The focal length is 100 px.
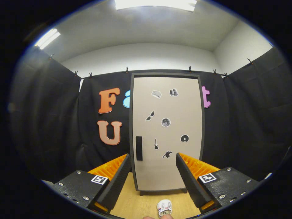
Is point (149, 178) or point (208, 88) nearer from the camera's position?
point (149, 178)

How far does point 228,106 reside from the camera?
89.1 centimetres

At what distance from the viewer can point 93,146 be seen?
95.5cm

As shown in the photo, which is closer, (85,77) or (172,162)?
(172,162)

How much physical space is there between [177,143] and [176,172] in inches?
7.32

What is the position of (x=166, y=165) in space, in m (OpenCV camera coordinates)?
(0.094, 0.306, 0.402)

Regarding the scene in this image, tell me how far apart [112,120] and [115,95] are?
0.32m

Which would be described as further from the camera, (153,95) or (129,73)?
(129,73)

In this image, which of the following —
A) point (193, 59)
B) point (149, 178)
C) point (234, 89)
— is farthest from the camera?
point (193, 59)

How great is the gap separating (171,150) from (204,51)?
2.47m

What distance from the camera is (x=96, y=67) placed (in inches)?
65.71

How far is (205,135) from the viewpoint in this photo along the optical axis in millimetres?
875

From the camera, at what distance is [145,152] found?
422 millimetres

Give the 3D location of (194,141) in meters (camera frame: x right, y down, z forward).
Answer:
(0.234, 0.173, 0.414)

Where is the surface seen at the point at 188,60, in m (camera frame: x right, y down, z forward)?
(0.780, -1.104, 1.566)

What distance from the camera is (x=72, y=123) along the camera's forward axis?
2.998 feet

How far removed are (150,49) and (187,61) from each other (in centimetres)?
77.1

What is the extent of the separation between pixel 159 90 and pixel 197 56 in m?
1.90

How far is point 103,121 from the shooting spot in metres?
1.01

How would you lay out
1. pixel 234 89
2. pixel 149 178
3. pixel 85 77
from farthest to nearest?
pixel 85 77
pixel 234 89
pixel 149 178

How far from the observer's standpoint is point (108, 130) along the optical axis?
0.98m

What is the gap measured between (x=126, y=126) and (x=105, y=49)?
216.0 centimetres

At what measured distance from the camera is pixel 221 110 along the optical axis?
35.28 inches
